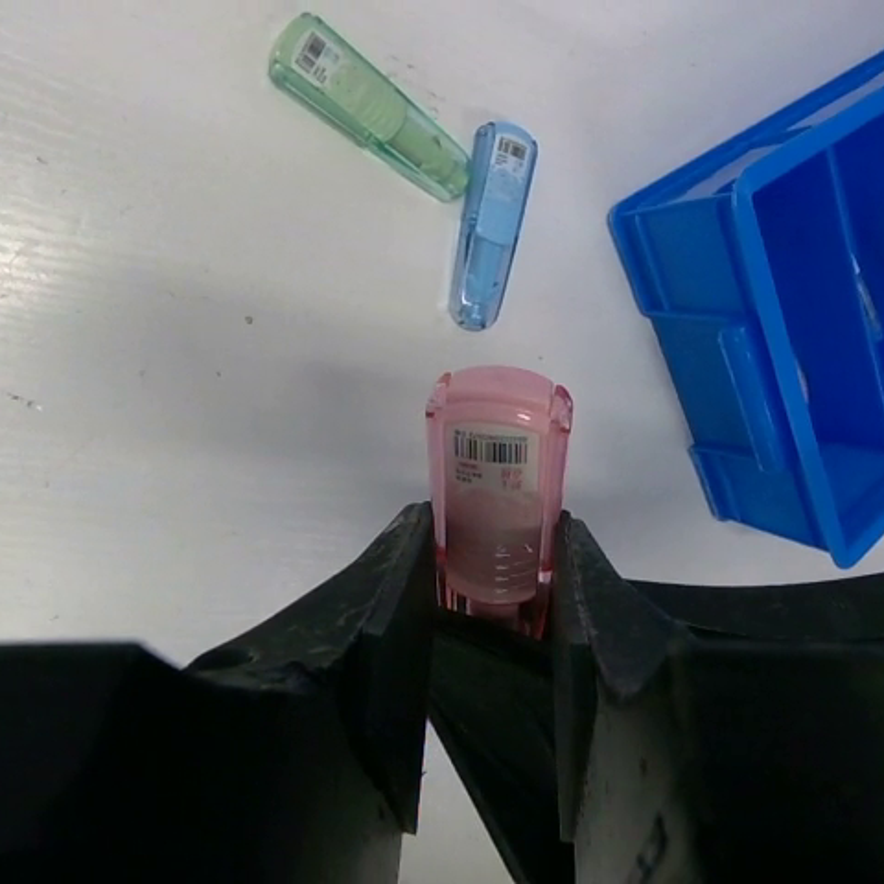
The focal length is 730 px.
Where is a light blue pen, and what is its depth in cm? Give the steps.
Pixel: (494, 221)
Edge pixels: (469, 328), (510, 124)
Size in pixels = sqrt((510 - 469)^2 + (328 - 124)^2) = 208 px
Physical size ≈ 8.5 cm
Depth = focal length * physical size / size in pixels = 730 * 8.5 / 208 = 29.8 cm
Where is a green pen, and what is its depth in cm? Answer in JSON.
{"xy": [367, 107], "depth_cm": 26.4}
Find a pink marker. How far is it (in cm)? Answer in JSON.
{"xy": [498, 479], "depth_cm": 13.4}
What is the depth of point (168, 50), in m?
0.238
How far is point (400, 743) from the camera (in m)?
0.100
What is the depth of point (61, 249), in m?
0.231
